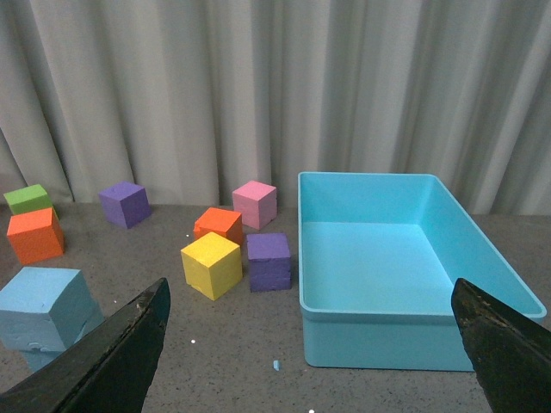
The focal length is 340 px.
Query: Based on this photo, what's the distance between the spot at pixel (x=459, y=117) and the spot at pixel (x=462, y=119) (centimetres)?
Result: 0.7 centimetres.
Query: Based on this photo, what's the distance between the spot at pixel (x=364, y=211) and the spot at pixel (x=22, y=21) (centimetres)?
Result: 67.2 centimetres.
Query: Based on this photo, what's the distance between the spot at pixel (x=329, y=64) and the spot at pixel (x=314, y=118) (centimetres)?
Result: 9.5 centimetres.
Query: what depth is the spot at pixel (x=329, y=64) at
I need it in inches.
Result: 22.8 inches.
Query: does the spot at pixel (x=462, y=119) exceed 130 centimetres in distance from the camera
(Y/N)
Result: N.
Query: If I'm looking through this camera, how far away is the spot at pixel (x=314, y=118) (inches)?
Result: 24.8 inches.
